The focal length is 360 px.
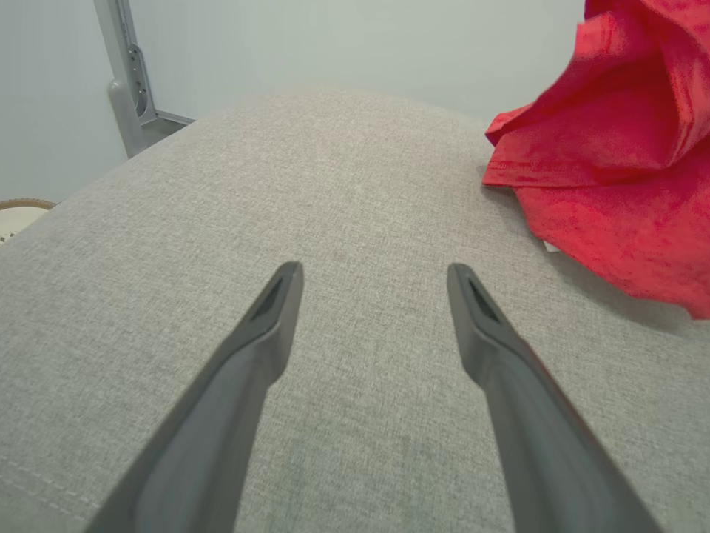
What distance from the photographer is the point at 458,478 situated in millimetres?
153

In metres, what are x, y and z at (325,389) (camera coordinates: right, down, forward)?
(-0.014, 0.057, 0.171)

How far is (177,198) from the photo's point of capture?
0.25 m

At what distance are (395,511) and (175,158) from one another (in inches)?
11.59

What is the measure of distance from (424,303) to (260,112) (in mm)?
286

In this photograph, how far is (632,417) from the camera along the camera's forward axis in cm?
17.2

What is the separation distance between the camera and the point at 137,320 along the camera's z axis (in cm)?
18.4

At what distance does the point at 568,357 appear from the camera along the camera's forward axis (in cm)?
18.9

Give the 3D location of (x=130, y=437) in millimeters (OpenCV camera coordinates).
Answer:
(-95, 72, 153)

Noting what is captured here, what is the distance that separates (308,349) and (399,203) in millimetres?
134

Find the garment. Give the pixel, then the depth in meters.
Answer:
(674, 162), 0.184 meters

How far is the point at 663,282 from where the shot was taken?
19.0 centimetres

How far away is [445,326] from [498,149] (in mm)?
159

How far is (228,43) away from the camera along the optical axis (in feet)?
2.63

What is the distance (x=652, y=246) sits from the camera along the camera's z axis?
0.20 meters

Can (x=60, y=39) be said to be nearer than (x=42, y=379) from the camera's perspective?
No

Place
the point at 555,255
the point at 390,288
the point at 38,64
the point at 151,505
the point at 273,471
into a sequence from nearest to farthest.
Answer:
the point at 151,505 < the point at 273,471 < the point at 390,288 < the point at 555,255 < the point at 38,64

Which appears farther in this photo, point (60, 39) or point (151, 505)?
point (60, 39)
